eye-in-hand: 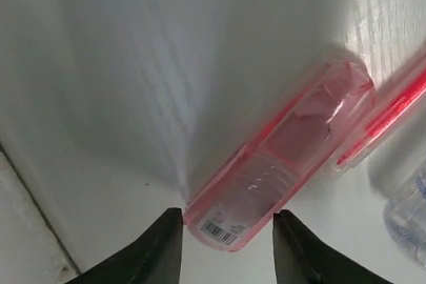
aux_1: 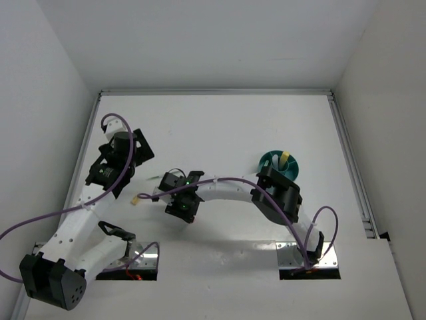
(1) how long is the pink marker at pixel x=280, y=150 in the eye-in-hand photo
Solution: About 0.085 m
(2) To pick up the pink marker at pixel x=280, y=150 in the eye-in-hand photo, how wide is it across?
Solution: About 0.023 m
